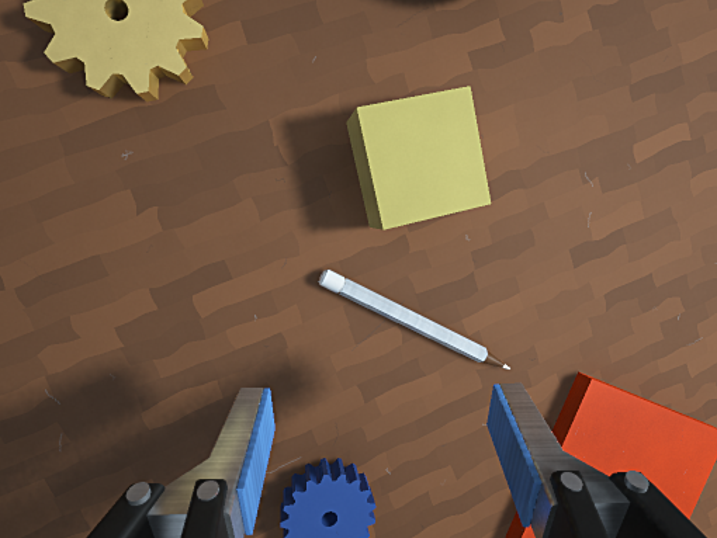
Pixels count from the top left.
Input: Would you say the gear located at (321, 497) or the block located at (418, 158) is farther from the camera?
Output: the gear
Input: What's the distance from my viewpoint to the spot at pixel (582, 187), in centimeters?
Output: 18.8 cm
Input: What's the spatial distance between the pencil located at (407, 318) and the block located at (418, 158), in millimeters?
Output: 65 mm
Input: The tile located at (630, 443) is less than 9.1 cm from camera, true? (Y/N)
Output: N
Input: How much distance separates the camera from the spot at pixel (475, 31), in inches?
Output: 6.7 in
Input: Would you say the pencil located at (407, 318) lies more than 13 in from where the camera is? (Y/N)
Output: N
